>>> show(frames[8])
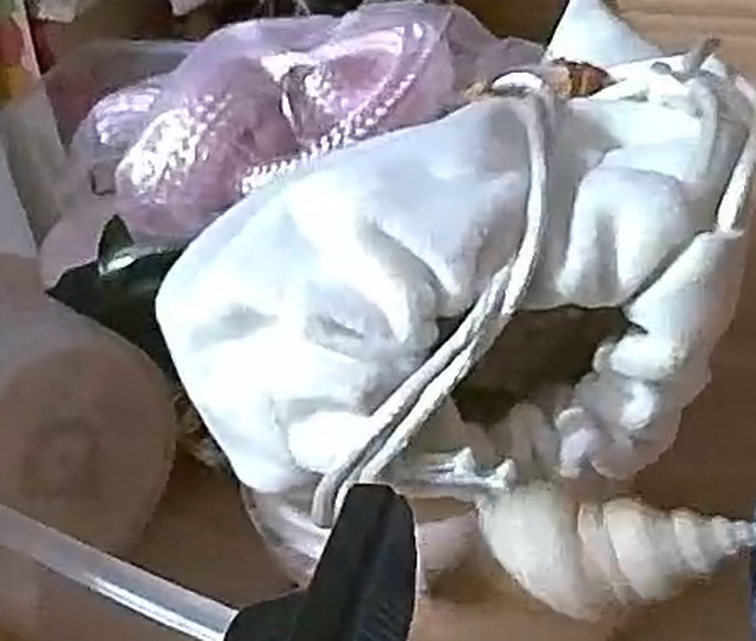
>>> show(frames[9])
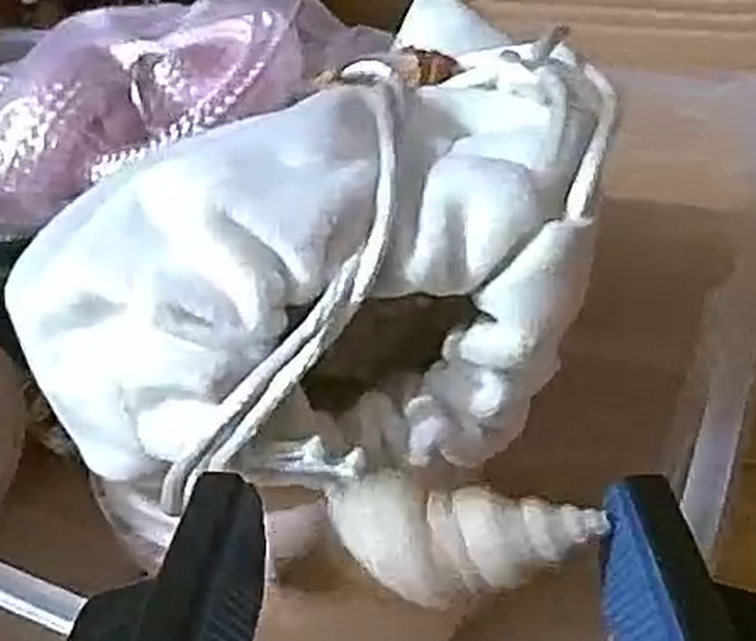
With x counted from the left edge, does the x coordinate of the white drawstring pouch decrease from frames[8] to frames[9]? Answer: yes
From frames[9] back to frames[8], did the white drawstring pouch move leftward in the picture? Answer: no
